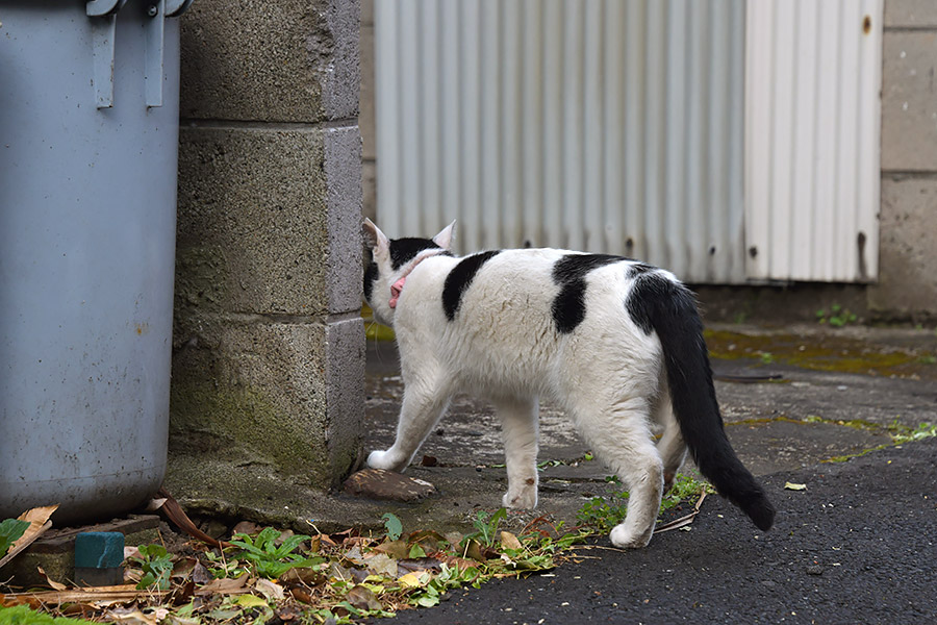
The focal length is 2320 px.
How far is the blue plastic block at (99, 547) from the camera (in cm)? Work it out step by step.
Edges: (74, 550), (123, 550)
True span ≈ 13.3 cm
Apparent span = 123 - 74 = 49 px
Distance = focal length × true span / apparent span = 2320 × 13.3 / 49 = 629.7 cm
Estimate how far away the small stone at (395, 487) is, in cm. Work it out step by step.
Edges: (347, 478), (432, 494)
True span ≈ 29.0 cm
Apparent span = √((432 - 347)² + (494 - 478)²) = 86 px
Distance = focal length × true span / apparent span = 2320 × 29.0 / 86 = 782.3 cm
